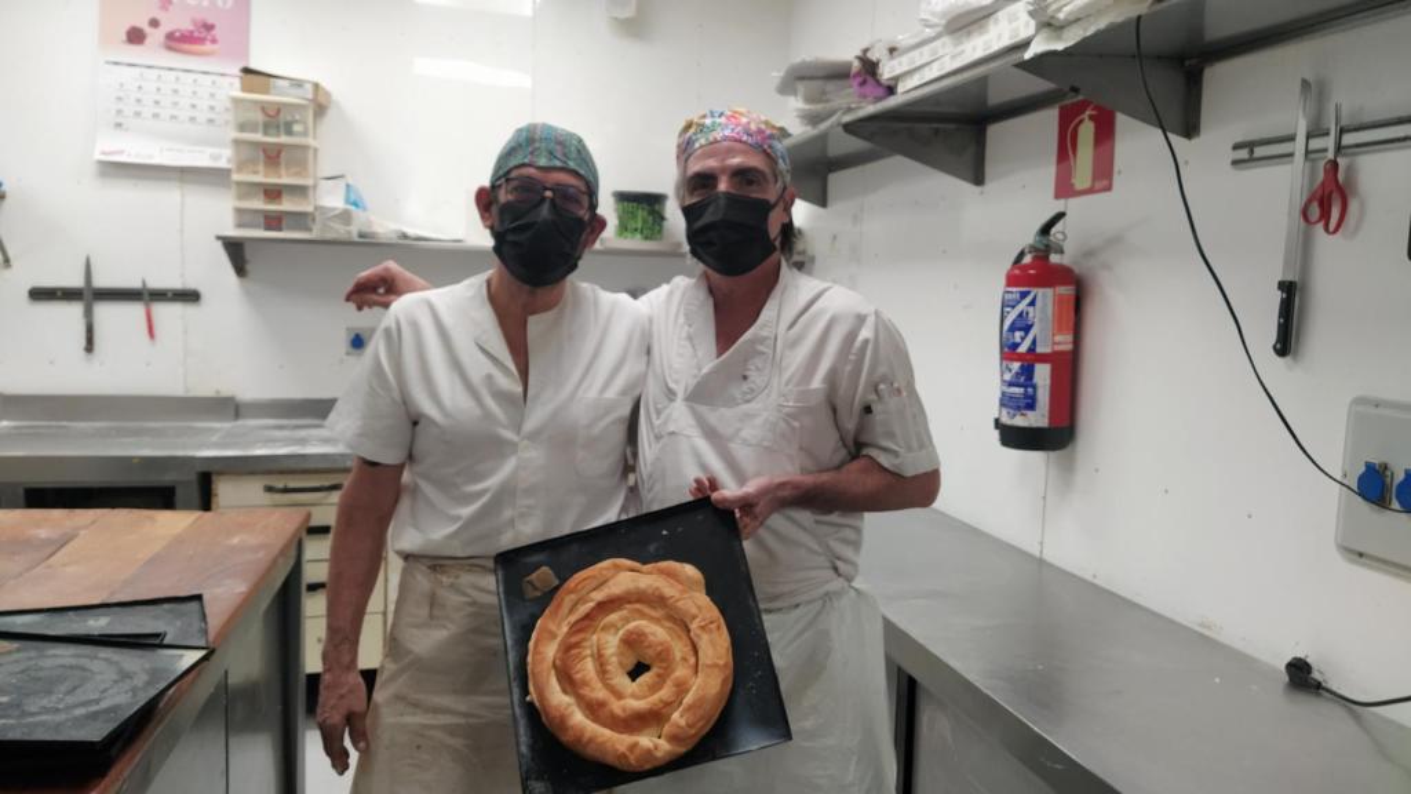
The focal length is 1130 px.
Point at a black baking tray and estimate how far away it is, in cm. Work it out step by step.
Pixel: (645, 547)
Opposite edges: (516, 717), (747, 575)
Span in pixels = sqrt((747 - 516)^2 + (717 - 575)^2) = 271 px
Real span ≈ 37.4 cm
Distance = focal length * real span / span in pixels = 1130 * 37.4 / 271 = 155.9 cm
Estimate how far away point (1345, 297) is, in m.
1.841
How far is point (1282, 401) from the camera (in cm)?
195.3
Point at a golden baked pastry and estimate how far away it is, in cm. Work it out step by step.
Pixel: (613, 647)
Opposite edges: (594, 757), (670, 563)
Span in pixels = sqrt((670 - 594)^2 + (757 - 563)^2) = 208 px
Real span ≈ 27.8 cm
Distance = focal length * real span / span in pixels = 1130 * 27.8 / 208 = 151.0 cm
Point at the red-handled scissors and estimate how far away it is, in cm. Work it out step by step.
Pixel: (1330, 185)
Opposite edges: (1324, 232), (1338, 104)
Span in pixels = sqrt((1338 - 1324)^2 + (232 - 104)^2) = 129 px
Real span ≈ 21.2 cm
Distance = focal length * real span / span in pixels = 1130 * 21.2 / 129 = 185.7 cm
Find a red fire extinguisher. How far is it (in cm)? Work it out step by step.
Pixel: (1038, 345)
Opposite edges: (1032, 447), (1046, 221)
Span in pixels = sqrt((1046 - 1032)^2 + (447 - 221)^2) = 226 px
Real span ≈ 48.9 cm
Distance = focal length * real span / span in pixels = 1130 * 48.9 / 226 = 244.5 cm
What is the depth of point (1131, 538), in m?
2.330
